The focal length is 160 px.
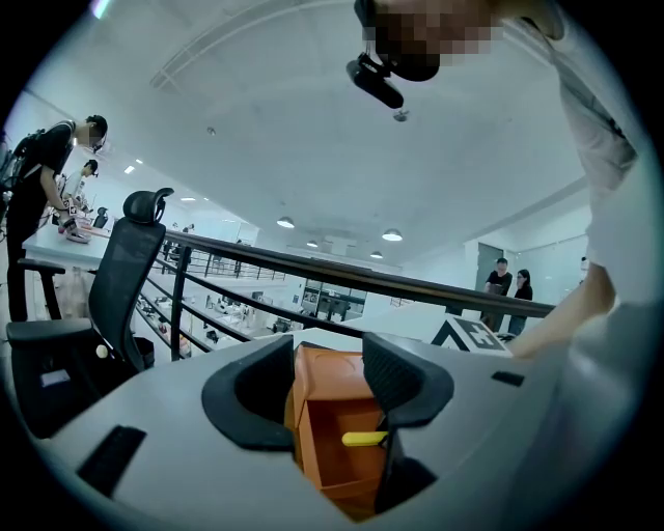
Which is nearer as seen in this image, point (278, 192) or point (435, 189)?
point (435, 189)

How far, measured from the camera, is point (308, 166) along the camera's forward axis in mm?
3350

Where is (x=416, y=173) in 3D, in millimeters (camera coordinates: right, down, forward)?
(1788, -1826, 2830)

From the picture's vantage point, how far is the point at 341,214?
5.248m

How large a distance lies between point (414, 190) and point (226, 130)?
4.367 metres

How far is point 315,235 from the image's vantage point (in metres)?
7.338

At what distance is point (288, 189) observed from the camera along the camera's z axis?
4.329 m

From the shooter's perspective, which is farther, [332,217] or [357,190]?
[332,217]

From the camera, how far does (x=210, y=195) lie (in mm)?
3689

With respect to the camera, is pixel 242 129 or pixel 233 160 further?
pixel 233 160

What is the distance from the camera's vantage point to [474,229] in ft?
7.459

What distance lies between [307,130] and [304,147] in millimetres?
455

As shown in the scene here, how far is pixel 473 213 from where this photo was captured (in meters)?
2.259

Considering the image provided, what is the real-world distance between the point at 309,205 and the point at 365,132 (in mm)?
3189

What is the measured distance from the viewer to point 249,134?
2.464 meters

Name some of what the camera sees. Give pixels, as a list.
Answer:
- handle (363,439)
- box (333,437)

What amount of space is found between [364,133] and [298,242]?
5.587m

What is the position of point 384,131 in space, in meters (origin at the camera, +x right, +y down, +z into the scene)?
(0.878, -2.159, 2.111)
